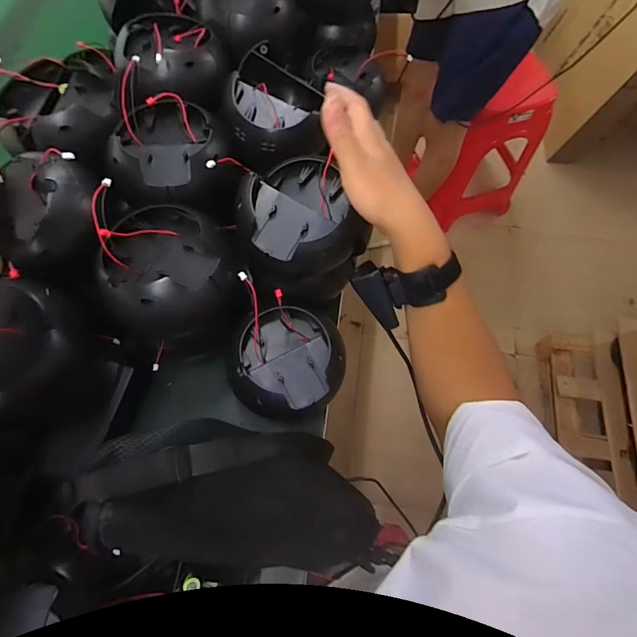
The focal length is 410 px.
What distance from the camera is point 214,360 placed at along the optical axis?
1.632ft

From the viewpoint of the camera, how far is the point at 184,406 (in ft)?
1.629

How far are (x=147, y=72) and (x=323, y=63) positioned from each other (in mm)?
272

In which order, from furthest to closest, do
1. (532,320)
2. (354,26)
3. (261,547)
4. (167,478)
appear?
(532,320), (354,26), (261,547), (167,478)

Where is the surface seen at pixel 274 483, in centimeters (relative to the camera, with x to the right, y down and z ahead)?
(-4.0, 15.1, 37.3)

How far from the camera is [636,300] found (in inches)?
50.19

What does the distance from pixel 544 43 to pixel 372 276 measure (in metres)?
1.956

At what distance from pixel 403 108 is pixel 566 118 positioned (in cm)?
70.4

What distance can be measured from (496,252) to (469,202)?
208 mm

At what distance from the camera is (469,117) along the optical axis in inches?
37.97

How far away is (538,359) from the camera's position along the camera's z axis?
1262 mm

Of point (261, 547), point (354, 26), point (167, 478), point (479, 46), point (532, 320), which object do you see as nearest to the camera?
point (167, 478)

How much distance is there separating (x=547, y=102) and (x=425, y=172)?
0.382 m

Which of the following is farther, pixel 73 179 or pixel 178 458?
pixel 73 179

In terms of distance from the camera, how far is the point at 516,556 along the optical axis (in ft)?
0.774

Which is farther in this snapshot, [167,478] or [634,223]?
[634,223]

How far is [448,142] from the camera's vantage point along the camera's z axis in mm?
1018

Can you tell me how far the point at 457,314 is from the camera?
17.18 inches

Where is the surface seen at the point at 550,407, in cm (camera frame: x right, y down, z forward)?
(65.1, 25.0, 114.6)

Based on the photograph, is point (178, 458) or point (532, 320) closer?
point (178, 458)

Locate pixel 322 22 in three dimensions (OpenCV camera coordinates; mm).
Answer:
(7, -444, 612)

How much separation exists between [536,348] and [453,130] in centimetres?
71.7

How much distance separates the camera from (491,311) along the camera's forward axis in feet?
4.985
